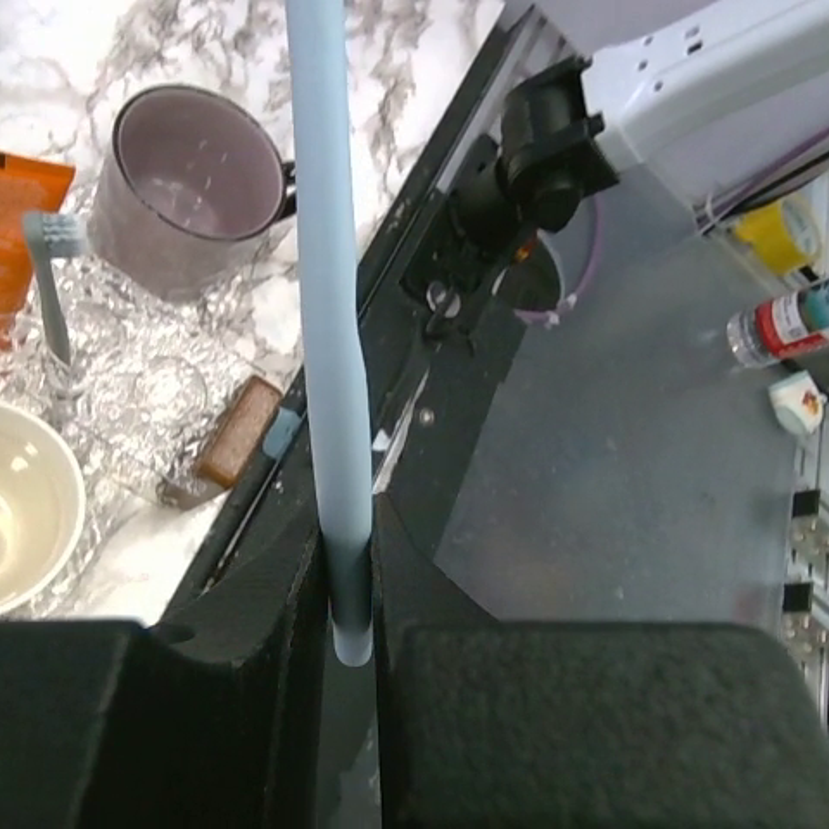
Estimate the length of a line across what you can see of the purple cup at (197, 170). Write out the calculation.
Physical span ≈ 11.1 cm
Edge pixels: (110, 262), (250, 116)
Span in pixels = √((250 − 110)² + (262 − 116)²) = 202 px
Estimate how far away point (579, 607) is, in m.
0.52
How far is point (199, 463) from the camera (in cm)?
31.9
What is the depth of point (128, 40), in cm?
44.2
